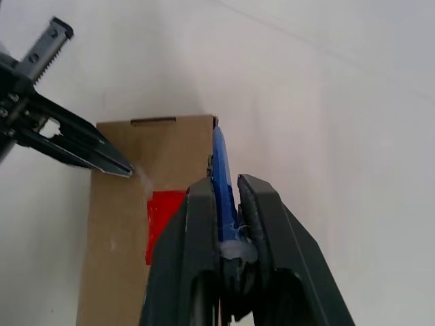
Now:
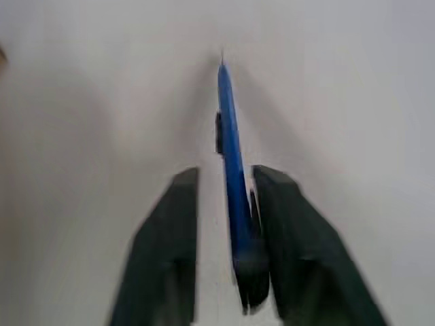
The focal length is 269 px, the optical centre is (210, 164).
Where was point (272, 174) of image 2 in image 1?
on the gripper
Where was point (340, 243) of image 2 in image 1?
on the gripper
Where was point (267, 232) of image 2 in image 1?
on the gripper
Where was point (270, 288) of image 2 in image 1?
on the gripper
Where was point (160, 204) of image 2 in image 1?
on the gripper
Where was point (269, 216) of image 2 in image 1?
on the gripper
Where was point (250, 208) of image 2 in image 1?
on the gripper
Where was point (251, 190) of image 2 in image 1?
on the gripper
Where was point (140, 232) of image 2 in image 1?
on the gripper
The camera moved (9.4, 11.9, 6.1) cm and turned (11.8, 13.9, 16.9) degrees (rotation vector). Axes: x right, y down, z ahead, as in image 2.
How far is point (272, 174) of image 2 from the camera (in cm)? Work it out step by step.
In image 1: it moves with the camera, so can't triangulate
Depth ≈ 8.2 cm
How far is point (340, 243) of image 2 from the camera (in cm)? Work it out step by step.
In image 1: it moves with the camera, so can't triangulate
Depth ≈ 6.1 cm
